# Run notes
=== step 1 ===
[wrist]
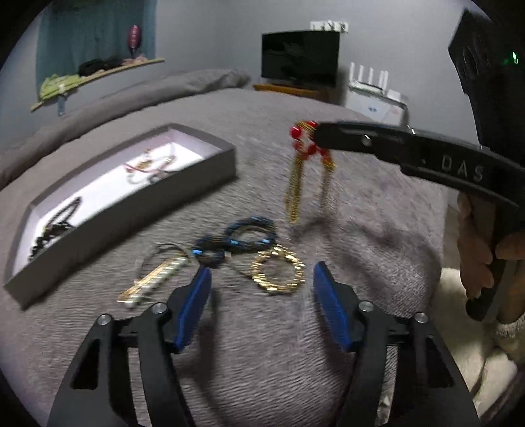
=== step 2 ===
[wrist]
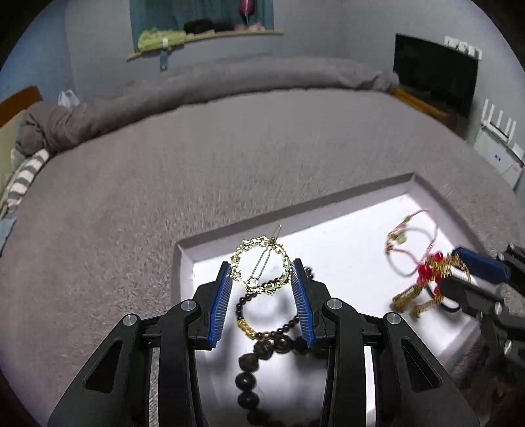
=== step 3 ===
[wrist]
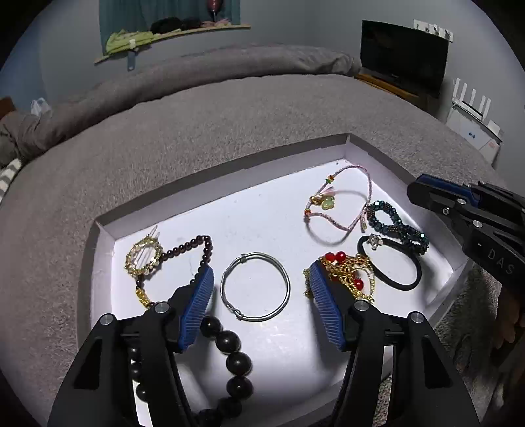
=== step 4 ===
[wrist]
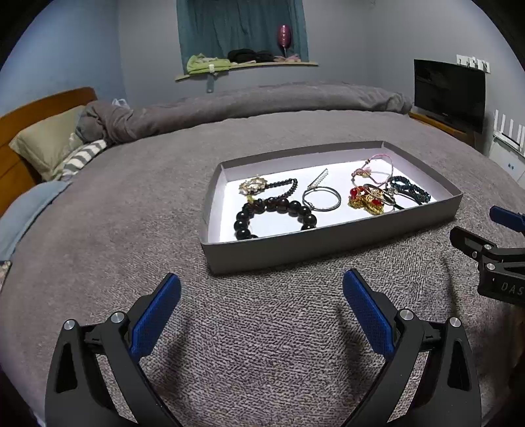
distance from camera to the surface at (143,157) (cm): 52
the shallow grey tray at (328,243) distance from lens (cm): 15
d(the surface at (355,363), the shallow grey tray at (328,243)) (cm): 9
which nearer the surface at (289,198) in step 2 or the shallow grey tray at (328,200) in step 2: shallow grey tray at (328,200) in step 2
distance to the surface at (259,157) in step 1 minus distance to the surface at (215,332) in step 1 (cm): 14
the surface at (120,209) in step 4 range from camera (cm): 29
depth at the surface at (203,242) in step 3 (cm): 16
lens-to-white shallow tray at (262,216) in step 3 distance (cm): 17
